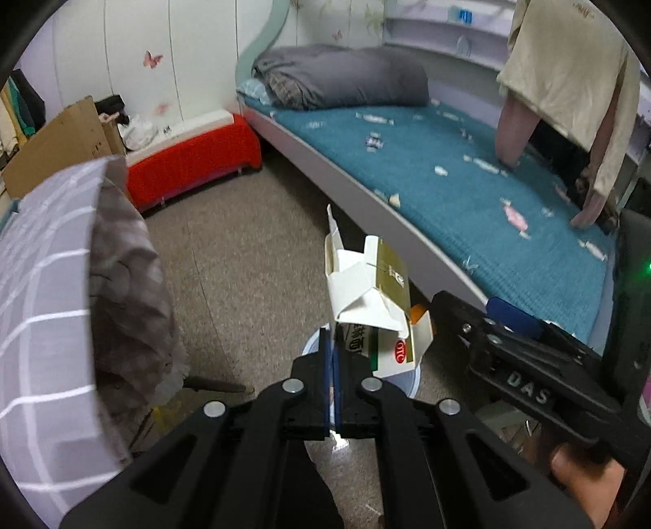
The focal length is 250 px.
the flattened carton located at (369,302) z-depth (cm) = 11.0
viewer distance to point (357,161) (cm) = 64.8
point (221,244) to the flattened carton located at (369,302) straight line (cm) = 105.7
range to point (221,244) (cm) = 103.7
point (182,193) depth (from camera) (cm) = 129.1
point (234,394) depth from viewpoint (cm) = 65.7
